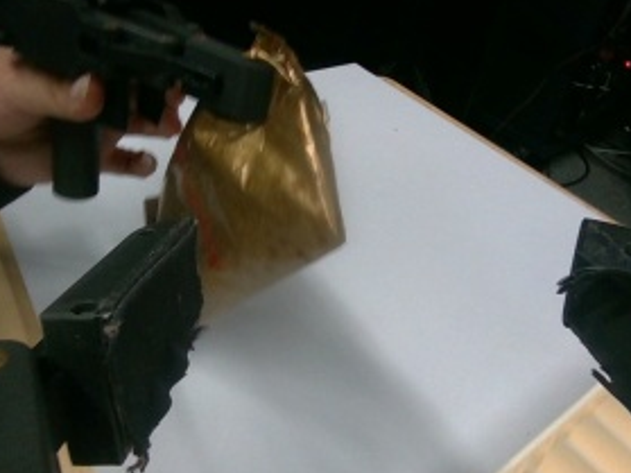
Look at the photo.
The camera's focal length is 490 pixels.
<question>Distance from camera to the packet at (x=263, y=184): does it exceed 6 inches? Answer yes or no.</question>
<answer>yes</answer>
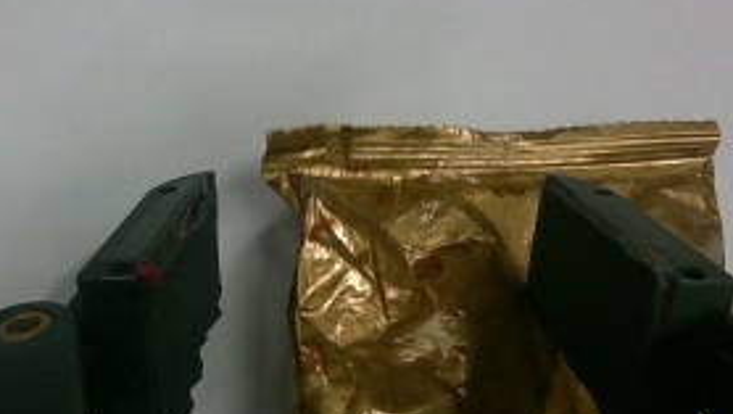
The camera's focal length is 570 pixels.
<question>Distance from camera to the gold snack packet at (x=478, y=317): does it exceed 2 inches? Answer yes or no.</question>
<answer>yes</answer>
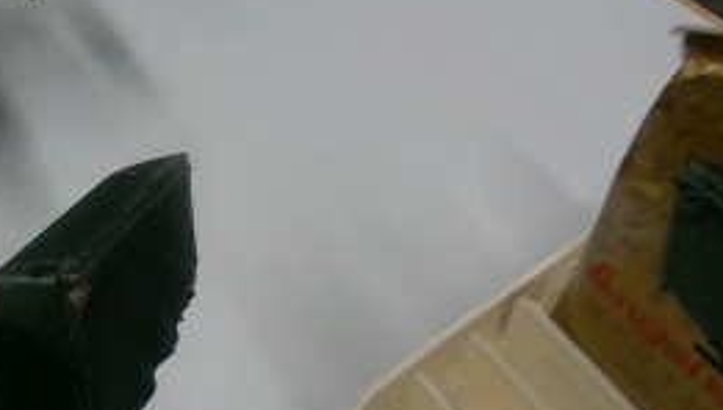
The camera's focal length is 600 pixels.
<question>Distance from camera to the point at (x=306, y=289): does it exceed 5 inches? Answer yes or no.</question>
<answer>yes</answer>
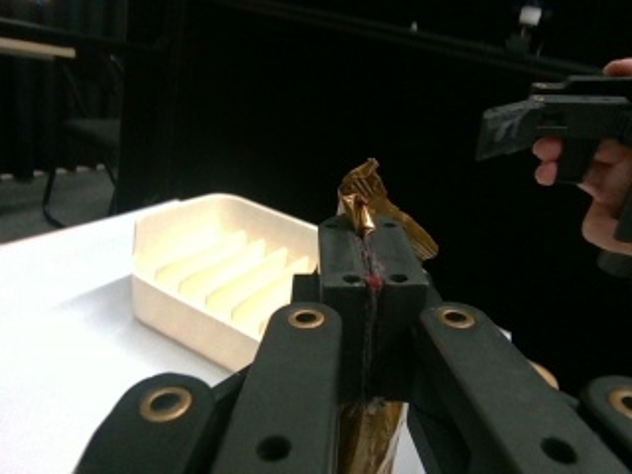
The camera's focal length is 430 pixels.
<question>Distance from camera to the point at (x=236, y=137): does it exceed 75 inches? Answer yes or no.</question>
<answer>no</answer>
